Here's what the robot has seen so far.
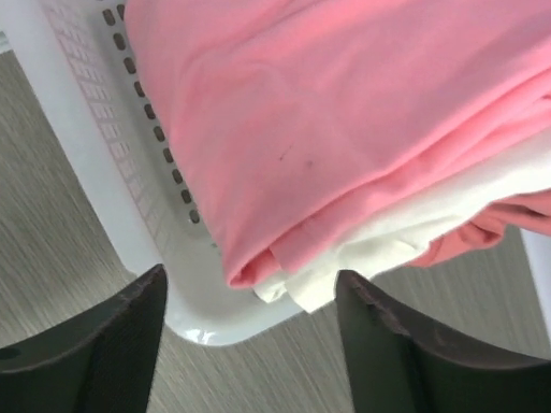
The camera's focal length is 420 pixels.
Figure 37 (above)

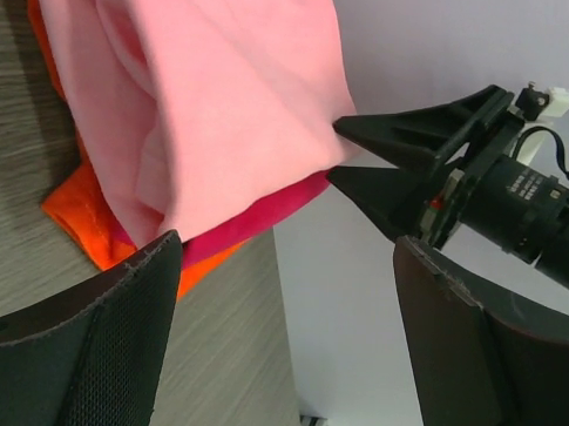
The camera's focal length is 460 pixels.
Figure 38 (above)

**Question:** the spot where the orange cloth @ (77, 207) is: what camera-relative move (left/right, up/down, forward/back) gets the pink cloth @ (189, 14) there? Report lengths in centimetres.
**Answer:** left 5, then down 8, then forward 2

